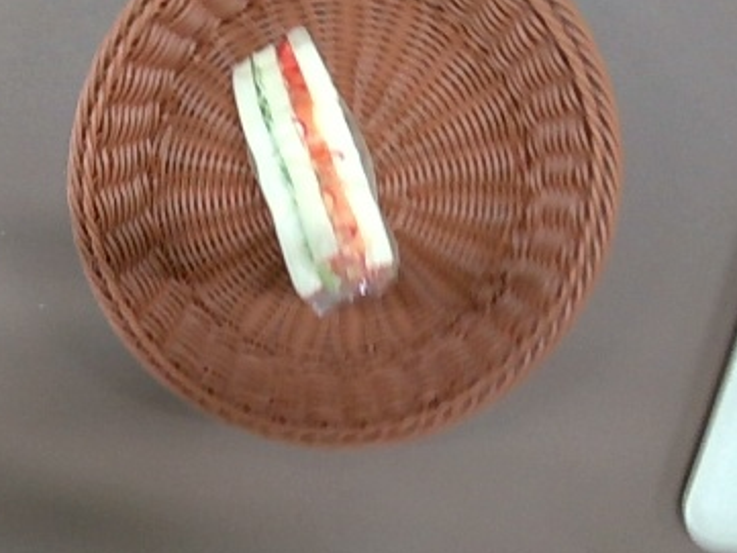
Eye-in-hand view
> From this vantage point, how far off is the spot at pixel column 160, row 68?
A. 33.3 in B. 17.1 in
B
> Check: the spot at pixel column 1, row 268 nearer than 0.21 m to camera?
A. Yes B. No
B
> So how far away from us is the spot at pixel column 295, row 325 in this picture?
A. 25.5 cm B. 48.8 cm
B
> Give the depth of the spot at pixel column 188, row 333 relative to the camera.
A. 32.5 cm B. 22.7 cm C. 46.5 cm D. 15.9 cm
C
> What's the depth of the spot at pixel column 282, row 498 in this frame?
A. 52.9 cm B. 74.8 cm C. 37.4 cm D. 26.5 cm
A
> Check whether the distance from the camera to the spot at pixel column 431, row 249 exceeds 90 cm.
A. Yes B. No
B
